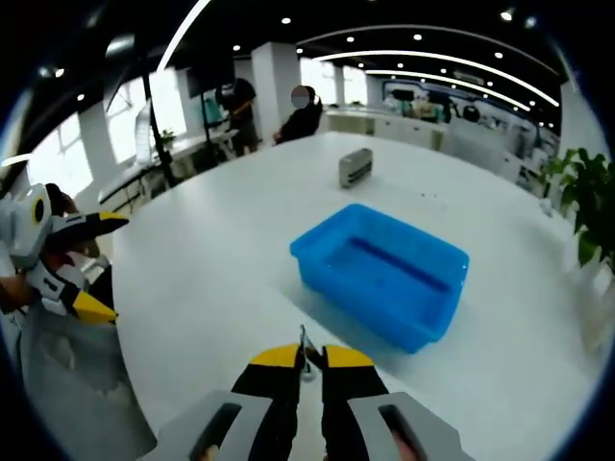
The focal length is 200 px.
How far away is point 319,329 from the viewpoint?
0.191 metres

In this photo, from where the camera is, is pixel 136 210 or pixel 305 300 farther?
pixel 136 210

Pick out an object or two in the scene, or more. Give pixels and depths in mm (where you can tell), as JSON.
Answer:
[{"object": "tweezers", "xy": [304, 342]}, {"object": "bin", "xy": [380, 274], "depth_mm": 239}]

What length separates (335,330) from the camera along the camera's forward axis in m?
0.189

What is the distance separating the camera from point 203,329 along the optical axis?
0.192m

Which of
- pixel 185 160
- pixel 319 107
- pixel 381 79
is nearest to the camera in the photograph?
pixel 319 107

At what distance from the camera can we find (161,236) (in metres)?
0.346

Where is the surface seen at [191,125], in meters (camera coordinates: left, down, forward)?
(2.399, -2.402, 3.072)

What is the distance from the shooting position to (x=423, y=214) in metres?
0.338

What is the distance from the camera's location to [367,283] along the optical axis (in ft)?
0.754

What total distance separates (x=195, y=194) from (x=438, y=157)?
87.0 cm

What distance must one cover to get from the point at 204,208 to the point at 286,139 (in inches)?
63.88

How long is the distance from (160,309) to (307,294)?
0.666ft

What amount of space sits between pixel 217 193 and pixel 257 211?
17.9 cm

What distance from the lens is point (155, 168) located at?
0.573 metres

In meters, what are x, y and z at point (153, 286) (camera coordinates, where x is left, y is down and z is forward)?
(0.245, 0.066, 0.243)

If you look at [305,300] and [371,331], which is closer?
[371,331]

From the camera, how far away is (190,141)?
6.203 feet
